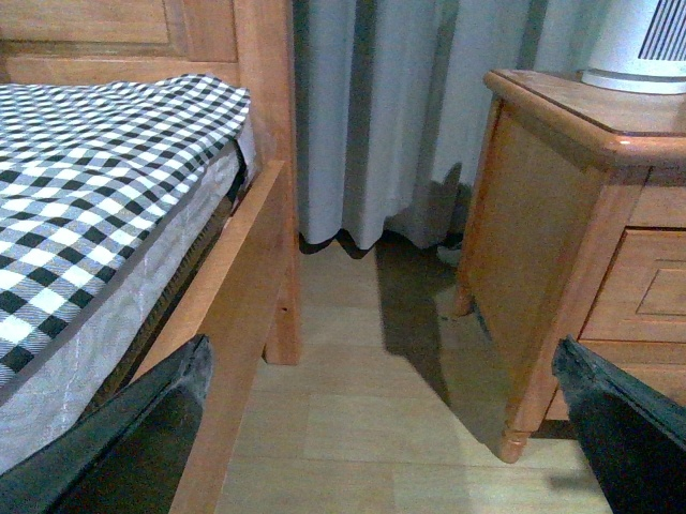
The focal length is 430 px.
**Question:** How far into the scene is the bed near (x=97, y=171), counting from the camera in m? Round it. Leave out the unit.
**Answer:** 0.28

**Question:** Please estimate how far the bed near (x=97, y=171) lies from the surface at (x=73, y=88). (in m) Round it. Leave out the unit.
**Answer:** 0.29

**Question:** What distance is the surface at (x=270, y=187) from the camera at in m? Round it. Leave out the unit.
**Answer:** 0.47

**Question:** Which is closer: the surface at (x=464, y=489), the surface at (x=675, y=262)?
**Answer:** surface at (x=675, y=262)

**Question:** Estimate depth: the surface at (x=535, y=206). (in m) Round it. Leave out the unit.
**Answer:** 0.54

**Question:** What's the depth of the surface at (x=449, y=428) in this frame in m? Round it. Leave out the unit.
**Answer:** 0.68

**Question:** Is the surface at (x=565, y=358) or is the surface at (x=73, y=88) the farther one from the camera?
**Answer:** surface at (x=73, y=88)

